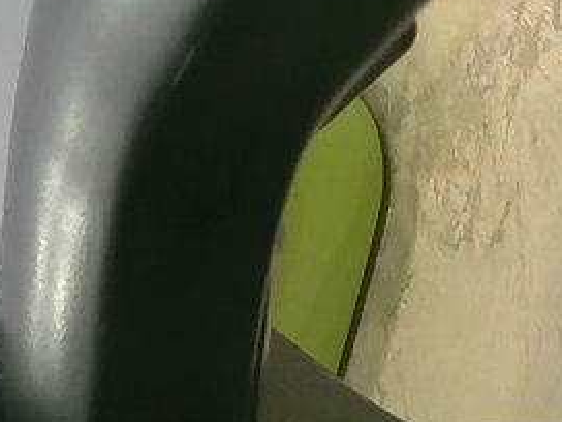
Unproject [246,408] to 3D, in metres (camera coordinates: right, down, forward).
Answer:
(-0.003, 0.018, 0.076)

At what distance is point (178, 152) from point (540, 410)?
0.263m

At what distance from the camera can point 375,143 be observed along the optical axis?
39.3cm

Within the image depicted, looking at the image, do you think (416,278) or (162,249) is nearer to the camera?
(162,249)

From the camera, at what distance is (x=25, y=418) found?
75 millimetres

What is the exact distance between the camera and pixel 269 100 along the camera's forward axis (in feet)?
0.205

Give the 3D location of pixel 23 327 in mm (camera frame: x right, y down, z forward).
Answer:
(-24, 11, 73)

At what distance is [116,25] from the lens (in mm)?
61

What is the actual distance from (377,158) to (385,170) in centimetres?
1.3

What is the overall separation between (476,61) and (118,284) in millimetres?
295

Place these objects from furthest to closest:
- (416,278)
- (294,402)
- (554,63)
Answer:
(416,278)
(554,63)
(294,402)

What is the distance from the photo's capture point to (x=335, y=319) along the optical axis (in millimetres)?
404

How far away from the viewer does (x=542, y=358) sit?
29.8 centimetres

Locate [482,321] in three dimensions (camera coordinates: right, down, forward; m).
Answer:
(0.076, 0.042, 0.329)

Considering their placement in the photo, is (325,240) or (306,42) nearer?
(306,42)

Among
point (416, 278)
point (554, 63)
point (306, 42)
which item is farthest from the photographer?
point (416, 278)

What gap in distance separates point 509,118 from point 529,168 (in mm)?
23

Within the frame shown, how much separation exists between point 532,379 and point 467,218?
0.069 m

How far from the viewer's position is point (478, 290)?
1.091 feet

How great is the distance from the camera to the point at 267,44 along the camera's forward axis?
6.0 cm

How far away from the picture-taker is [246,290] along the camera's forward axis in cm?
7.1

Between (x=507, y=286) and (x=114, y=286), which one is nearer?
(x=114, y=286)

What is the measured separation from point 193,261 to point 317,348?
34.4 centimetres
